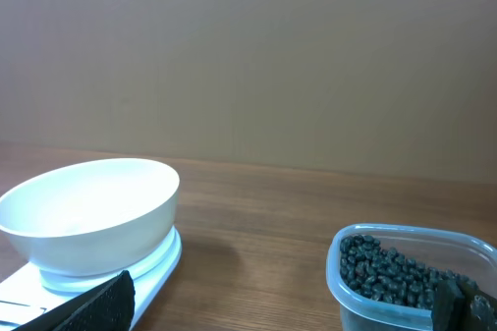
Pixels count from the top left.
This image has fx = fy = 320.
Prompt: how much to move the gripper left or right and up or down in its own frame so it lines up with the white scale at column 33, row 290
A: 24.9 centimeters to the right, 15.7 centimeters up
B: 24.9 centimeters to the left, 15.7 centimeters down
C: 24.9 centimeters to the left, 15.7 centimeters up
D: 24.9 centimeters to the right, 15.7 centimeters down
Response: B

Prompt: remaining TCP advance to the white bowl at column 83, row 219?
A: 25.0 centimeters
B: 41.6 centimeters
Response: A

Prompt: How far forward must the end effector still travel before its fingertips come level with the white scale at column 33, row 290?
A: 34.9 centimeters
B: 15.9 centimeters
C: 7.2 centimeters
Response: B

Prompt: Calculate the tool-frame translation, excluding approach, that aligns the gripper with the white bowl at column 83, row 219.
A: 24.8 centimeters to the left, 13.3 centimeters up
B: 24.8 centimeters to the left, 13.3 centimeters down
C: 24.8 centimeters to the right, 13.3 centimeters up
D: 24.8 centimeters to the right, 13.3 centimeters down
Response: B

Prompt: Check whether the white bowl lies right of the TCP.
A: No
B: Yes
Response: A

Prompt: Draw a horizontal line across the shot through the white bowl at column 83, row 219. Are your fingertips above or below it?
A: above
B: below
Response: B

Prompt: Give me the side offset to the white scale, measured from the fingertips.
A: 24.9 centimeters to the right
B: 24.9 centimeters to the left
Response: B

